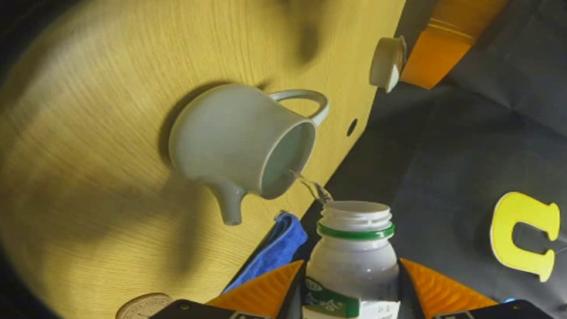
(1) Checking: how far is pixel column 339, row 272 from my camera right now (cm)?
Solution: Pixel column 339, row 272 sits about 10.6 cm away.
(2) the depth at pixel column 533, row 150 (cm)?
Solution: About 54.2 cm.
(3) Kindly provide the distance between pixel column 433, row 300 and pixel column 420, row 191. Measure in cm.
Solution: Roughly 59.8 cm.
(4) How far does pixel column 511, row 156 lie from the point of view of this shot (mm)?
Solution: It's roughly 565 mm from the lens.
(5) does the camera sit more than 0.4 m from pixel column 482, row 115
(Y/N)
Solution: Y.
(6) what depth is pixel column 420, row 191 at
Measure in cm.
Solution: Pixel column 420, row 191 sits about 59.4 cm away.
